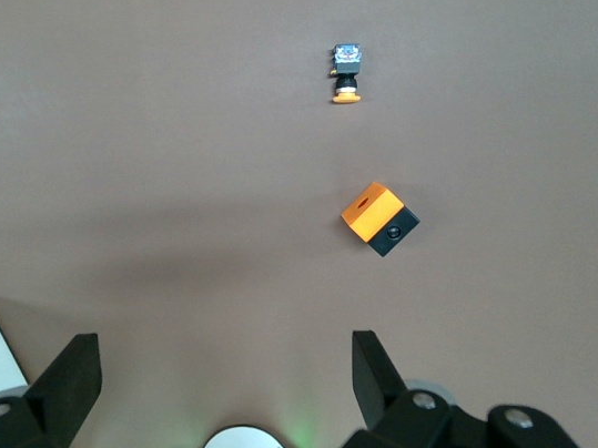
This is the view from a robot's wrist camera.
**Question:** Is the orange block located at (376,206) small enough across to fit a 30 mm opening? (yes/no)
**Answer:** no

